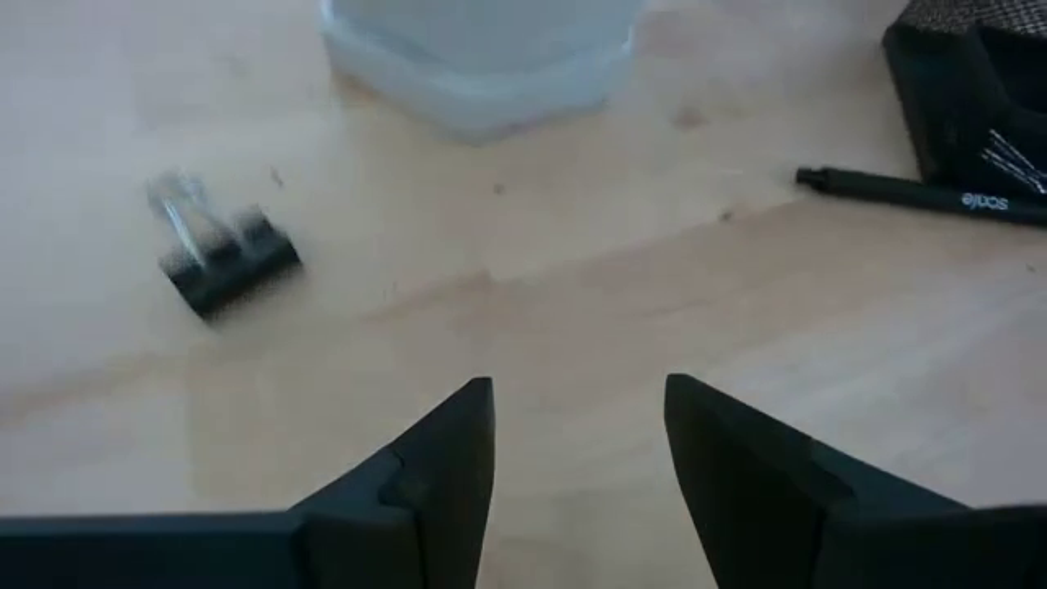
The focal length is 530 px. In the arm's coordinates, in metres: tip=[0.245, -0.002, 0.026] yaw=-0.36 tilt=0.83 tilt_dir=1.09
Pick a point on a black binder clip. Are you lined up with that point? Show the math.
Black binder clip: pixel (231, 264)
Going straight down, the gripper lands at: (548, 433)
Offset right in the picture ~ -0.091 m
Offset up in the picture ~ 0.046 m
Picture right, in the arm's axes = (cos(yaw), sin(yaw)) = (cos(-0.36), sin(-0.36)) = (0.936, -0.352)
Picture up, in the arm's axes = (-sin(yaw), cos(yaw)) = (0.352, 0.936)
Move = offset right * picture right + offset up * picture up = -0.091 * (0.936, -0.352) + 0.046 * (0.352, 0.936) = (-0.069, 0.075) m
Goal = tip + move = (0.245, -0.002) + (-0.069, 0.075) = (0.176, 0.073) m
Distance to move = sqrt((-0.069)**2 + 0.075**2) = 0.102 m
Lined up (within 0.02 m)? 0.102 >= 0.02, so no
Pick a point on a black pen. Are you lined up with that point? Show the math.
Black pen: pixel (925, 197)
Going straight down, the gripper lands at: (548, 433)
Offset right in the picture ~ 0.148 m
Offset up in the picture ~ 0.093 m
Picture right, in the arm's axes = (cos(yaw), sin(yaw)) = (cos(-0.36), sin(-0.36)) = (0.936, -0.352)
Picture up, in the arm's axes = (-sin(yaw), cos(yaw)) = (0.352, 0.936)
Move = offset right * picture right + offset up * picture up = 0.148 * (0.936, -0.352) + 0.093 * (0.352, 0.936) = (0.171, 0.035) m
Goal = tip + move = (0.245, -0.002) + (0.171, 0.035) = (0.416, 0.033) m
Distance to move = sqrt(0.171**2 + 0.035**2) = 0.175 m
Lined up (within 0.02 m)? 0.175 >= 0.02, so no
